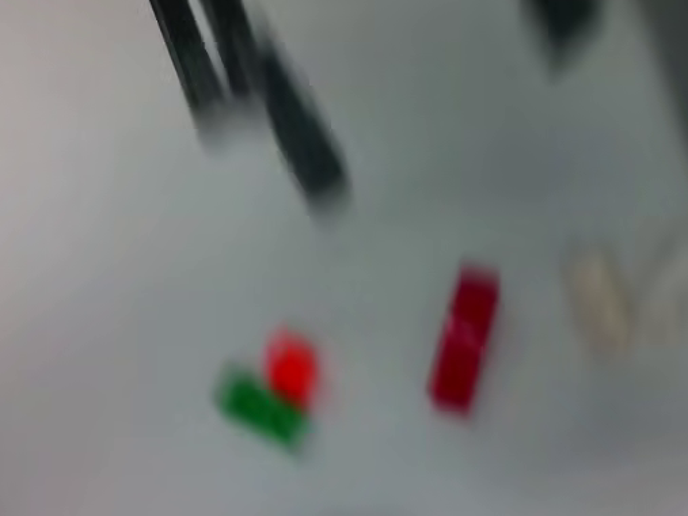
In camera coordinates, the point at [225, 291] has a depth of 298mm.
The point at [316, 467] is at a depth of 280mm.
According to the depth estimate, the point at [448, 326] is 271mm from the camera.
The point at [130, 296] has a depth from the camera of 300mm.
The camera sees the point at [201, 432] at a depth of 287mm.
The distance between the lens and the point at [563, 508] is 269mm.
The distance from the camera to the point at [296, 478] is 280mm.
